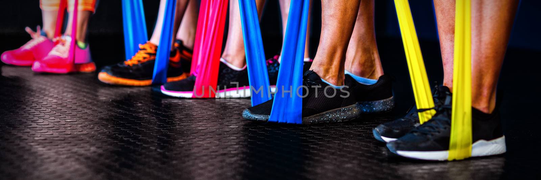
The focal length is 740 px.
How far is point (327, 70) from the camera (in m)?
1.866
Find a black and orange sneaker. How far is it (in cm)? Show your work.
Location: (146, 67)
Opposite edges: (98, 78), (191, 57)
Size in the image = √((191 - 98)² + (78 - 57)²) = 95 px
Physical size ≈ 31.5 cm
Distance = focal length × physical size / size in the image = 740 × 31.5 / 95 = 245.4 cm
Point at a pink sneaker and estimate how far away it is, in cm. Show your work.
Location: (63, 61)
Opposite edges: (33, 62), (90, 58)
Size in the image = √((90 - 33)² + (62 - 58)²) = 57 px
Physical size ≈ 20.5 cm
Distance = focal length × physical size / size in the image = 740 × 20.5 / 57 = 266.1 cm
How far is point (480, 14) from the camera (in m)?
1.571
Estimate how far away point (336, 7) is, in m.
1.810
